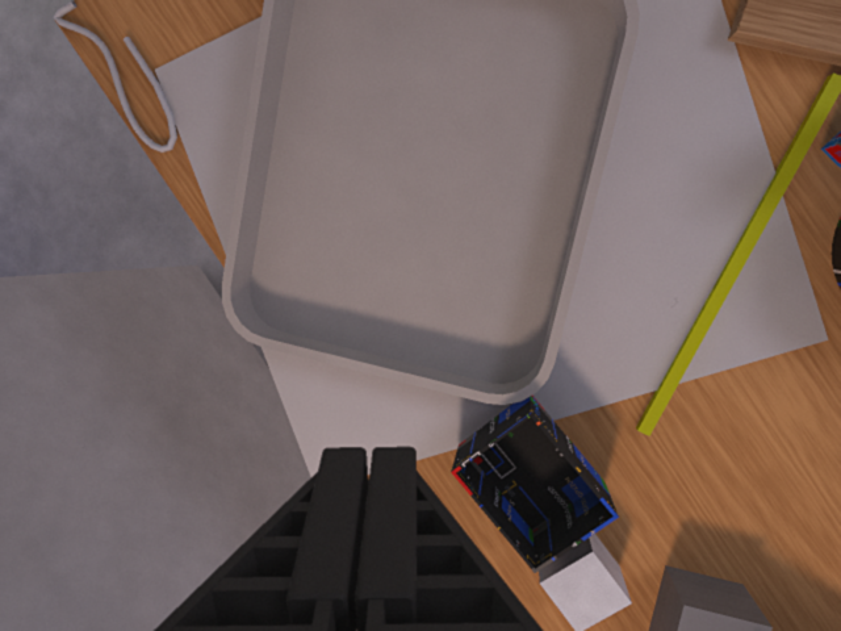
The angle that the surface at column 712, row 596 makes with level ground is 90 degrees.
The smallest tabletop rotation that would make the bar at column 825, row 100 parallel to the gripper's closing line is 65 degrees.
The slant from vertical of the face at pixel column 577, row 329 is 90 degrees.
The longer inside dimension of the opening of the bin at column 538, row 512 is 3 inches.
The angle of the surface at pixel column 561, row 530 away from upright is 0 degrees.
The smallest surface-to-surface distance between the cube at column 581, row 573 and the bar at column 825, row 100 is 3 inches.
